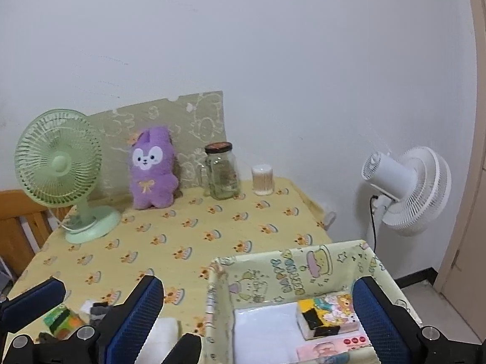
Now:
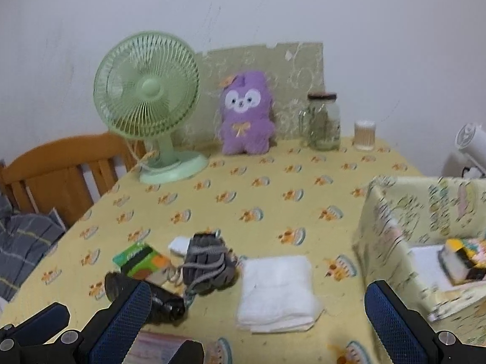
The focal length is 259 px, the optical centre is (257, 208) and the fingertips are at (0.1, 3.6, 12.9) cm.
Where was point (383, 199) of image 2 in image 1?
[212, 284]
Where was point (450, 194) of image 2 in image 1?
[297, 262]
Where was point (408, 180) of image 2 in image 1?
[248, 257]
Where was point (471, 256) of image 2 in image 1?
[322, 315]
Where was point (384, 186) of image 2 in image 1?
[224, 266]
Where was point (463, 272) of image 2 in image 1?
[310, 332]
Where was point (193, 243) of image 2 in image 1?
[91, 312]
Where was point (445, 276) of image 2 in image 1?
[299, 332]
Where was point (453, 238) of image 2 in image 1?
[309, 297]
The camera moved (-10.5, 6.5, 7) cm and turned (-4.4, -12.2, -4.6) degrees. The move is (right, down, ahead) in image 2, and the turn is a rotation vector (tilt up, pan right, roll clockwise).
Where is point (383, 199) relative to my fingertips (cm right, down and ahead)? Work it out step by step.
Same point in image 1: (212, 284)
Lens distortion: too large to triangulate
Depth ≈ 20.3 cm
Right of the camera ≈ 10.8 cm
Down from the camera ≈ -0.8 cm
From the fingertips = (right, down, depth) - fingertips = (10.8, -0.8, 20.3) - (0.1, 3.6, 12.9) = (10.7, -4.4, 7.4) cm
Between the fingers? no
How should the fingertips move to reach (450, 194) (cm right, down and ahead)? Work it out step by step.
Same point in image 1: (297, 262)
Lens distortion: too large to triangulate
Depth ≈ 22.8 cm
Right of the camera ≈ 21.3 cm
Down from the camera ≈ -1.6 cm
From the fingertips = (right, down, depth) - fingertips = (21.3, -1.6, 22.8) - (0.1, 3.6, 12.9) = (21.2, -5.2, 9.9) cm
Between the fingers? no
